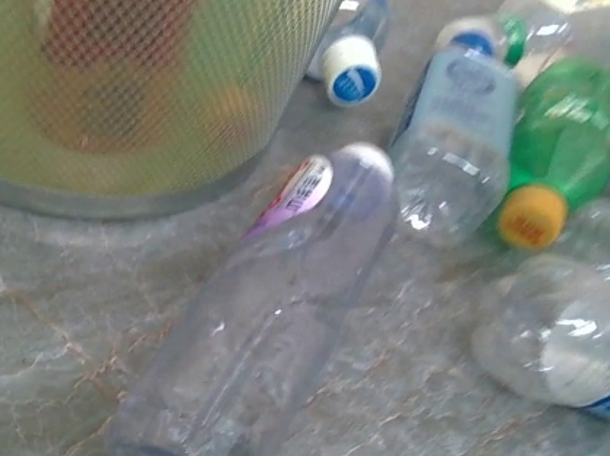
From the camera's view, which of the two is not the rightmost: the white cap located at column 350, row 60 or the green bottle located at column 571, row 108?
The white cap
To narrow the gap between the green bottle located at column 571, row 108 and the white cap located at column 350, row 60 by nudging only the white cap located at column 350, row 60, which side of the white cap located at column 350, row 60 do you touch, right or left, in the camera's view?
Left
